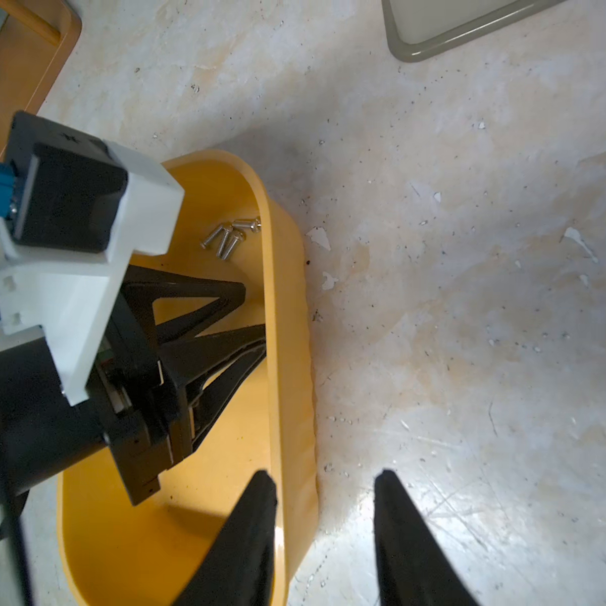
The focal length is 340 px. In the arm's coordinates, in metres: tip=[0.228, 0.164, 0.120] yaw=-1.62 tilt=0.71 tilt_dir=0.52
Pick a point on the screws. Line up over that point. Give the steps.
Screws: pixel (234, 235)
Where the gripper would land: (388, 416)
Gap right in the picture ≈ -0.107 m
Gap up in the picture ≈ 0.111 m
Picture right, in the arm's axes = (cos(yaw), sin(yaw)) = (cos(-1.62), sin(-1.62)) = (-0.049, -0.999)
Picture up, in the arm's axes = (-sin(yaw), cos(yaw)) = (0.999, -0.049)
Move = gap right · picture right + gap up · picture up = -0.107 · (-0.049, -0.999) + 0.111 · (0.999, -0.049) = (0.116, 0.101) m
Target = tip + move = (0.228, 0.164) + (0.116, 0.101) = (0.344, 0.265) m
Length of the move = √(0.116² + 0.101²) = 0.154 m
Lined up before moving (within 0.02 m)? 0.154 ≥ 0.02, so no
